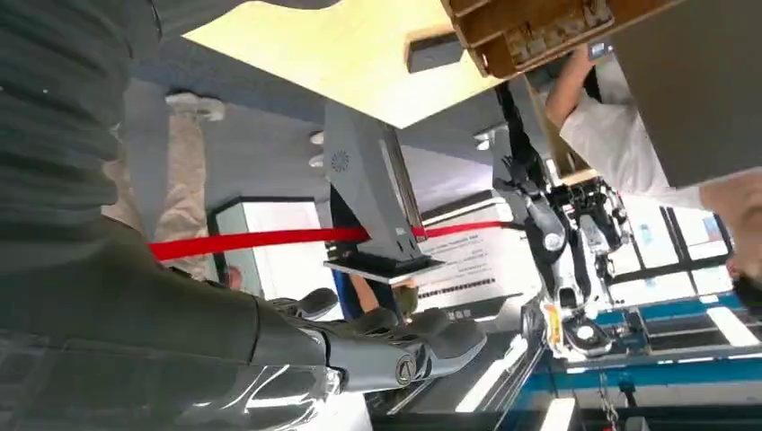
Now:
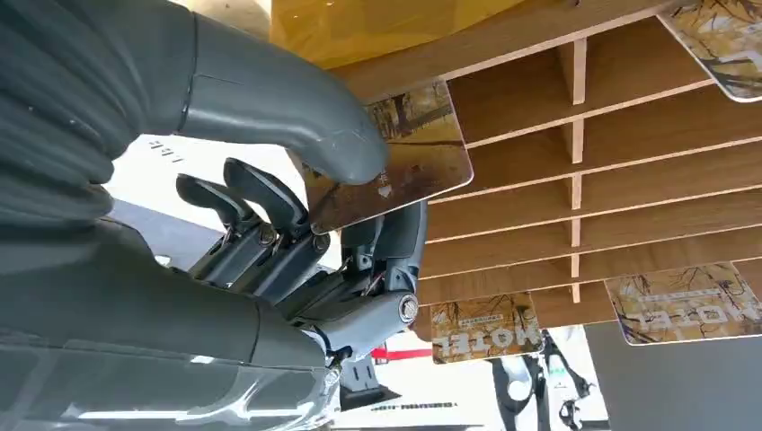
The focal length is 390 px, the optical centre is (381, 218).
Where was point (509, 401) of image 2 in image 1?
[545, 254]
